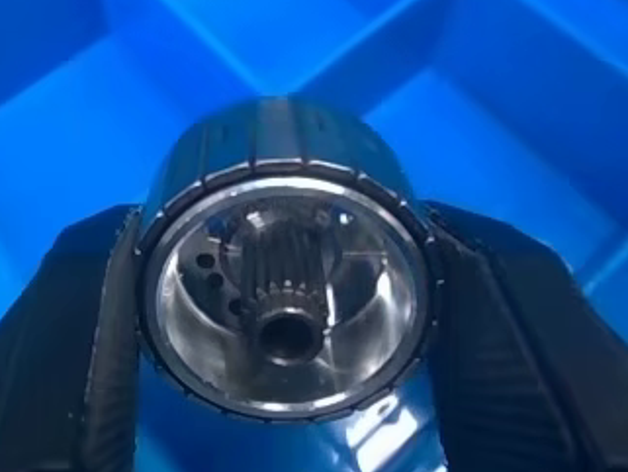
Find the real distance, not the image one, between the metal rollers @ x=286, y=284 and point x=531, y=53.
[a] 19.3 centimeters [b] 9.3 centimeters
b

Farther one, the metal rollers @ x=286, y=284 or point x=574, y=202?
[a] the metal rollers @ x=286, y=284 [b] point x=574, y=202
b

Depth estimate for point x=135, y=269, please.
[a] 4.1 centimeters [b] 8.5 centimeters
b

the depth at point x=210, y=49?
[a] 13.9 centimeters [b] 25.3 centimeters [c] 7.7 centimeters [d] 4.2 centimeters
a

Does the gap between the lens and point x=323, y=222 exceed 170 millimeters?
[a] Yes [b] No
b

